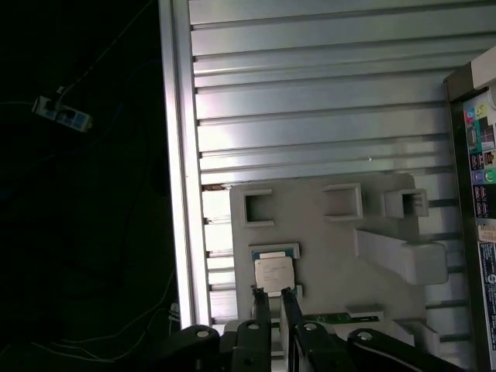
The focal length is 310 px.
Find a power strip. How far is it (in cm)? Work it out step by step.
Position in the image: (71, 118)
Edge pixels: (35, 103), (91, 126)
Size in pixels = √((91 - 35)² + (126 - 103)²) = 61 px
Actual size ≈ 24.4 cm
Distance = focal length × actual size / size in pixels = 310 × 24.4 / 61 = 124.0 cm
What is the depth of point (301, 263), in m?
0.357
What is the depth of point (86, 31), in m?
1.207
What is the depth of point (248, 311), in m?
0.354
